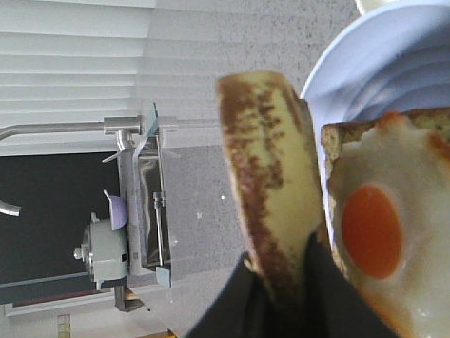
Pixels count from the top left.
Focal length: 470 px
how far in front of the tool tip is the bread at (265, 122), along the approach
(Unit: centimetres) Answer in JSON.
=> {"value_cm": 0.5}
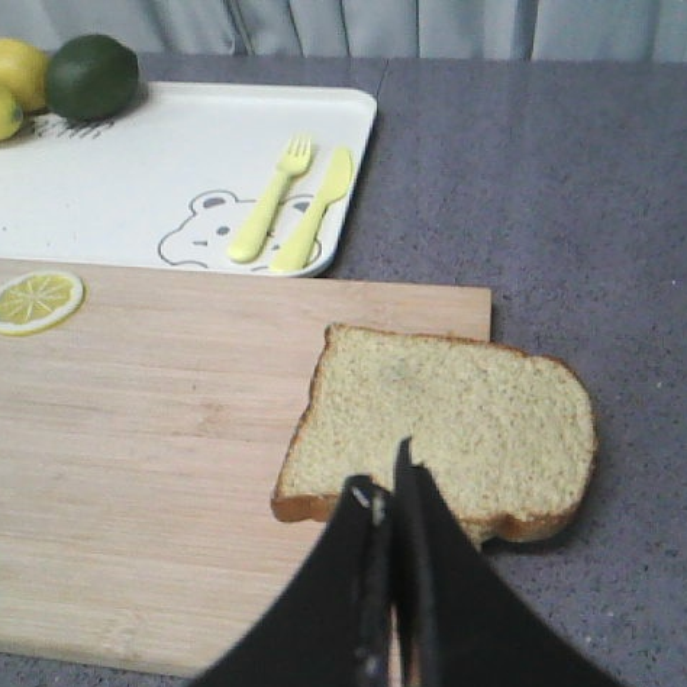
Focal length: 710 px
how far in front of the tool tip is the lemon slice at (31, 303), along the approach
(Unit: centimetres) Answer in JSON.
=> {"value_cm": 31.7}
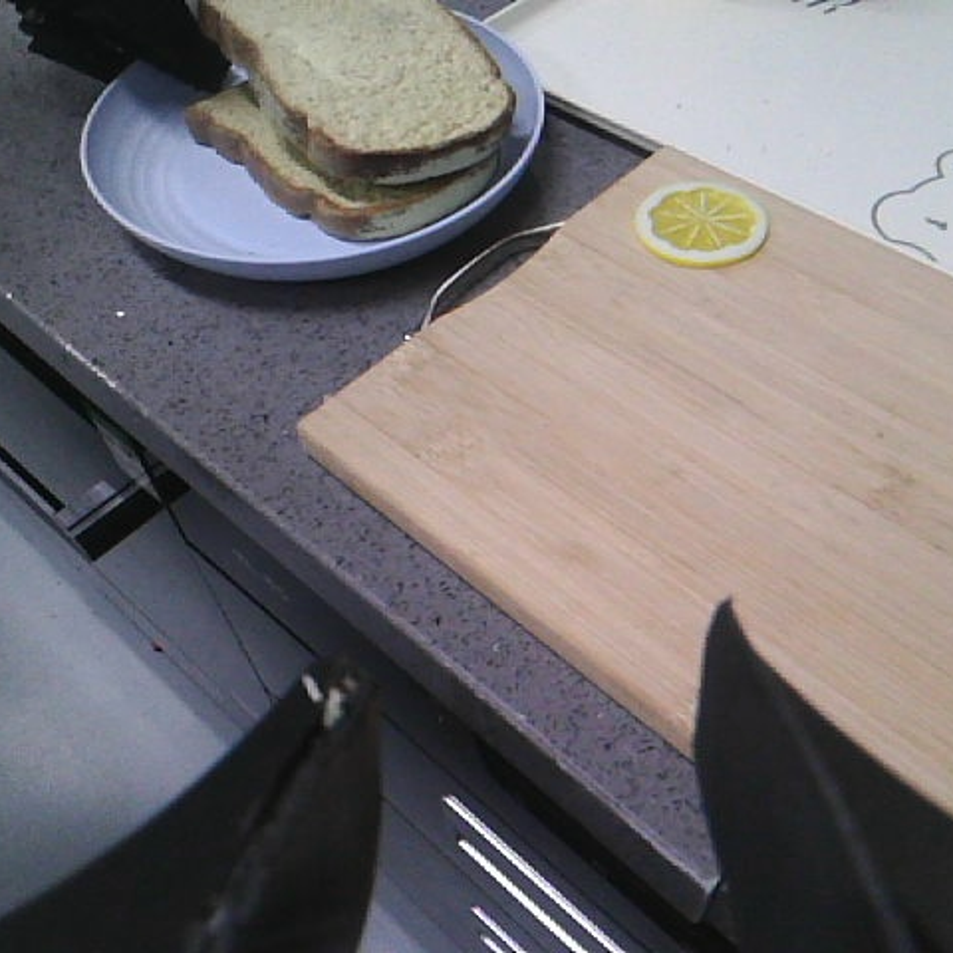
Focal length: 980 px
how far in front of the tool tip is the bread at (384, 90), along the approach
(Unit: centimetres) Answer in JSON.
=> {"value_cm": 38.0}
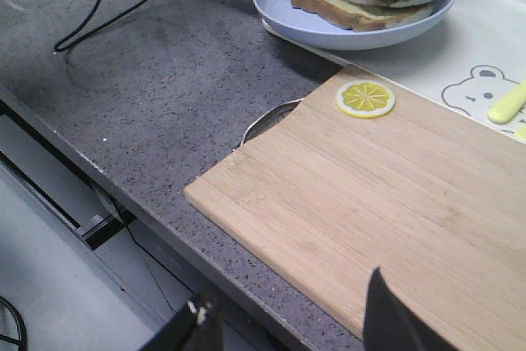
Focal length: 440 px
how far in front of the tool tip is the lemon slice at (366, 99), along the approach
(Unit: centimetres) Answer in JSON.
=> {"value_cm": 34.8}
